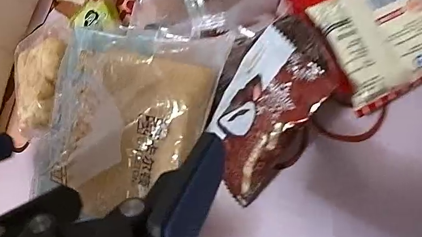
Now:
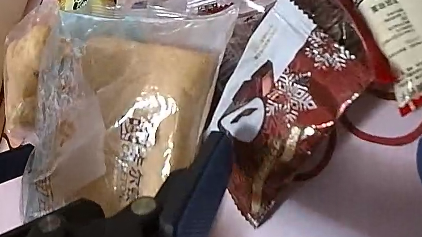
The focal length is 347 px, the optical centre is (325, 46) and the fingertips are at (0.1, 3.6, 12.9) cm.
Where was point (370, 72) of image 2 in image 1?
[335, 84]
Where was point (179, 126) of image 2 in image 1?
[187, 123]
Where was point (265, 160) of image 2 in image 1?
[254, 149]
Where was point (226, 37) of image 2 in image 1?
[224, 56]
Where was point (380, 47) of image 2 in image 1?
[342, 67]
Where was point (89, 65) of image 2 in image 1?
[108, 74]
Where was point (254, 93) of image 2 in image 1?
[247, 98]
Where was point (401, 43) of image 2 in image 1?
[359, 63]
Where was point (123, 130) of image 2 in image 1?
[139, 125]
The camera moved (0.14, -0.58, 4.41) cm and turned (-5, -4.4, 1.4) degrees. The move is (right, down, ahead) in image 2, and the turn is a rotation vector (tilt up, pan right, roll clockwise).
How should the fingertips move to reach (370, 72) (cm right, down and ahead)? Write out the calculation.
Match in image 1: (335, 84)
Lens distortion: small
Without the rotation = (335, 84) rotated by (5, 4.4, -1.4) degrees = (362, 53)
Parallax in y = 53 − 72 = -19 px
Pixels from centre = 53 − 46 = 7 px
Depth = (focal length × move down − pixels from centre × move ahead) / parallax = (347 × (-0.58) − 7 × 4.41) / (-19) = (-201.26 − 30.87) / (-19) = -232.13 / (-19) = 12.2 cm
Right of the camera = (x − centre x) × depth / focal length = (370 − 325) × 12.2 / 347 = 1.6 cm
Down from the camera = (y − centre y) × depth / focal length = (72 − 46) × 12.2 / 347 = 0.9 cm
From the fingertips = (right, down, depth) − fingertips = (1.6, 0.9, 12.2) − (0.1, 3.6, 12.9) = (1.5, -2.7, -0.7) cm
Would the fingertips close on that exact spot? no
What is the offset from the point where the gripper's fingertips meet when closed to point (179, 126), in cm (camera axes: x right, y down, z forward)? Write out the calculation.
Match in image 1: (187, 123)
Lens distortion: large, but it mostly cancels out here
Without the rotation = (187, 123) rotated by (5, 4.4, -1.4) degrees = (220, 93)
Parallax in x = 220 − 179 = 41 px
Pixels from centre = 220 − 325 = -105 px
Depth = (focal length × move right − pixels from centre × move ahead) / parallax = (347 × 0.14 − (-105) × 4.41) / 41 = (48.58 − (-463.05)) / 41 = 511.63 / 41 = 12.5 cm
Right of the camera ≈ -5.7 cm
Down from the camera ≈ 3.2 cm
From the fingertips = (right, down, depth) − fingertips = (-5.7, 3.2, 12.5) − (0.1, 3.6, 12.9) = (-5.8, -0.4, -0.4) cm
Would the fingertips close on that exact spot? no
